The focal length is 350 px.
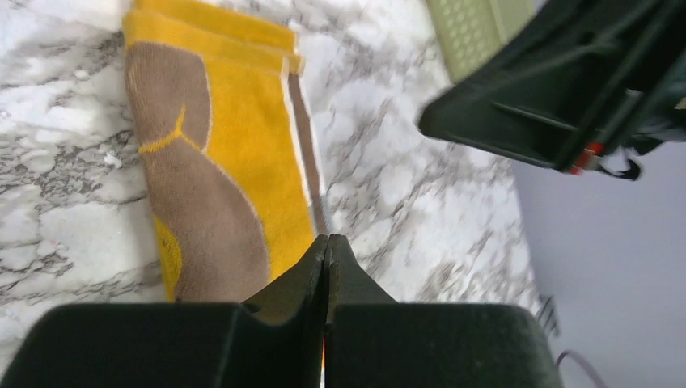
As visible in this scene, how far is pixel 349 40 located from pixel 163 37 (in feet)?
0.675

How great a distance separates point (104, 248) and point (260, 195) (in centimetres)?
9.3

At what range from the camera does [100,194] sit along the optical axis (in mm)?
183

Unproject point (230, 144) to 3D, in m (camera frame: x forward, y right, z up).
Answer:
(0.226, -0.075, 0.035)

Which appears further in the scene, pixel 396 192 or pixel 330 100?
pixel 396 192

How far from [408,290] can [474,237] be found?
18.6 cm

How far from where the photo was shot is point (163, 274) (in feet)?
0.629

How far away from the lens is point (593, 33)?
163 mm

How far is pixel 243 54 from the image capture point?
0.767 ft

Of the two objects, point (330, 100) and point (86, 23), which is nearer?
point (86, 23)

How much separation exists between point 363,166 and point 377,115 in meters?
0.064

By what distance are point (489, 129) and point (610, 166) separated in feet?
0.237

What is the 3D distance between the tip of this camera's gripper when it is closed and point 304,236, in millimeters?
116

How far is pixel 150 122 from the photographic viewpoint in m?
0.184

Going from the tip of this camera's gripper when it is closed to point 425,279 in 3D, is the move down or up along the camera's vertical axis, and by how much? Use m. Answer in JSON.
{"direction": "down", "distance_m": 0.075}

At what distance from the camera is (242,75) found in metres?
0.234

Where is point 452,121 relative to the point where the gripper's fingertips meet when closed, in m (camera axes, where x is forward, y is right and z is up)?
(0.023, 0.060, 0.056)

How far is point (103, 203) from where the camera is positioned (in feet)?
0.604

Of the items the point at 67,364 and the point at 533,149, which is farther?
the point at 533,149

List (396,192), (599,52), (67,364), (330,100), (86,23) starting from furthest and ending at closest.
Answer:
(396,192) > (330,100) > (86,23) > (599,52) > (67,364)

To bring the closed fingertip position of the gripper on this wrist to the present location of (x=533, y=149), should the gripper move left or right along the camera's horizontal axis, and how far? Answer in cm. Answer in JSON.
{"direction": "right", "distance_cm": 11.1}

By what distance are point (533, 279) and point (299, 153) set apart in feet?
2.017

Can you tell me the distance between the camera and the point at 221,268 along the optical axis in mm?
203

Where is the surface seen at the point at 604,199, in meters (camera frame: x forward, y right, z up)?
(0.620, 0.462, -0.001)

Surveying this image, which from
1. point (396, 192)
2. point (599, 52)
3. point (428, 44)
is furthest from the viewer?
point (428, 44)

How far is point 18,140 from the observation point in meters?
0.162

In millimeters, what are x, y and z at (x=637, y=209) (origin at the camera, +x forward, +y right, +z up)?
(595, 499, -19)
